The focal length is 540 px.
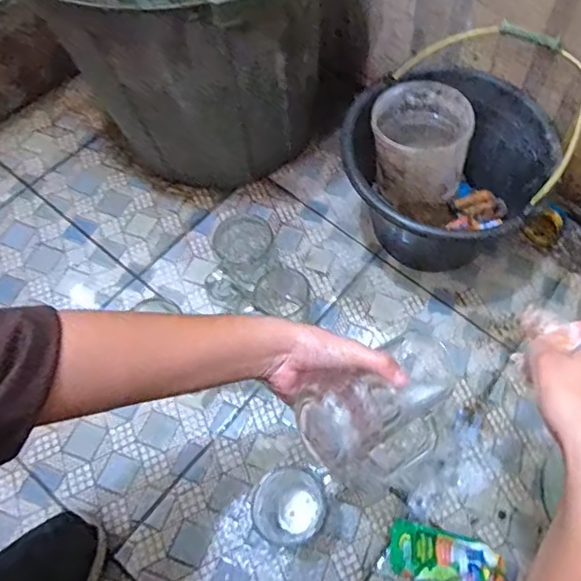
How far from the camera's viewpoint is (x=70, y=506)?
0.72 metres

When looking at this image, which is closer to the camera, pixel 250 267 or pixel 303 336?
pixel 303 336

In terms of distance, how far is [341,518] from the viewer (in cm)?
67.3

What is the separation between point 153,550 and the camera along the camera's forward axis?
692mm

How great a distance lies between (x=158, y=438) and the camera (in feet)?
2.44

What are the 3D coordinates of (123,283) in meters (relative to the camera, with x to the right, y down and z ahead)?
(-0.229, -0.016, 0.835)

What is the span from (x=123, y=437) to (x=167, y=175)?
38.9 cm

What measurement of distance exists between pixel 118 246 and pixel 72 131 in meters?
0.24

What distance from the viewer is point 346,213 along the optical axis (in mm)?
848

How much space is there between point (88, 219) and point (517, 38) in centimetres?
68.1

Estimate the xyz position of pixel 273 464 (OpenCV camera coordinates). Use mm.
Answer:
(-12, 211, 708)

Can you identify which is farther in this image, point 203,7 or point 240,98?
point 240,98

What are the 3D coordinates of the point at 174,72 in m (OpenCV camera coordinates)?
(-0.130, -0.258, 0.637)

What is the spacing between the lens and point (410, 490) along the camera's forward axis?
26.78 inches

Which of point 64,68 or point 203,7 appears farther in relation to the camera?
point 64,68

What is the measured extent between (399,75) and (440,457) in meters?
0.51

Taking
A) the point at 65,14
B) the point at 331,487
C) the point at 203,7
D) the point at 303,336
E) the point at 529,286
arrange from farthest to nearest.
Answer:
the point at 65,14
the point at 529,286
the point at 331,487
the point at 203,7
the point at 303,336

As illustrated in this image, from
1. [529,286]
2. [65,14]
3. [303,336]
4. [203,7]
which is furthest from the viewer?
[65,14]

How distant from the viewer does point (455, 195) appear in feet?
2.47

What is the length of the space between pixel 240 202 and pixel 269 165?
75 millimetres

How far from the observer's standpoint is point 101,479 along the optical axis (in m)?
0.73

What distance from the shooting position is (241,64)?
2.079 feet

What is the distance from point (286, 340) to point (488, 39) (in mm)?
509
